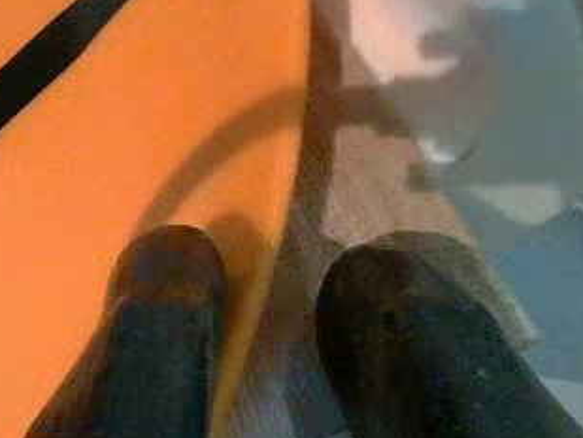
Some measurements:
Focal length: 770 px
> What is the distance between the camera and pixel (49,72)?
156 mm.
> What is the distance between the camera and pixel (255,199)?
105 mm.
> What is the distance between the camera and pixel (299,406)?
98 mm.
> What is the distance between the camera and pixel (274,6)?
117 mm.
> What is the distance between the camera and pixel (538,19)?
94 mm.
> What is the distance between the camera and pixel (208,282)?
85 mm.
